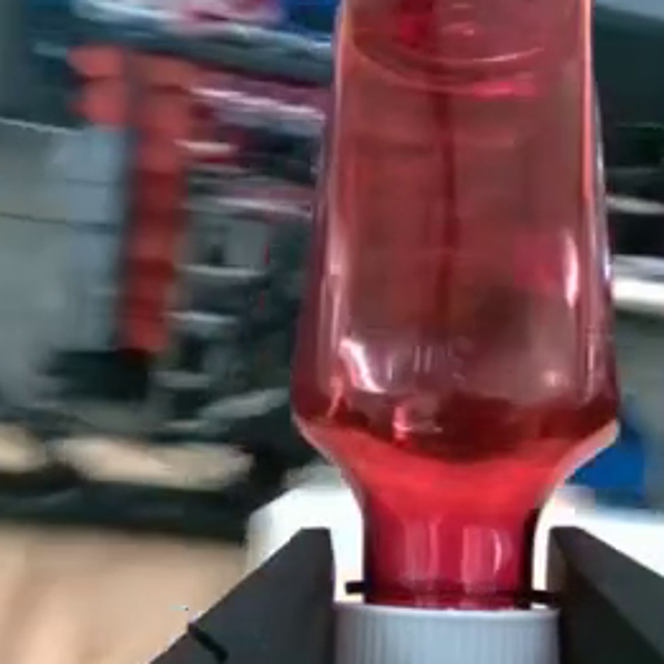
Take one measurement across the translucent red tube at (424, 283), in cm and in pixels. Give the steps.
Actual span ≈ 3.6 cm
Edge pixels: (314, 283), (606, 283)
Span in the image = 606 - 314 = 292 px
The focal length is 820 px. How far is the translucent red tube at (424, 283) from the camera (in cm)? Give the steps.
Distance from the camera = focal length * actual span / span in the image = 820 * 3.6 / 292 = 10.1 cm
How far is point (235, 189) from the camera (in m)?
2.18
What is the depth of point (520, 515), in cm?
9.8
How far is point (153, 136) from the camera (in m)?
2.19
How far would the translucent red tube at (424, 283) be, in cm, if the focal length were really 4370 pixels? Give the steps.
Distance from the camera = focal length * actual span / span in the image = 4370 * 3.6 / 292 = 53.9 cm
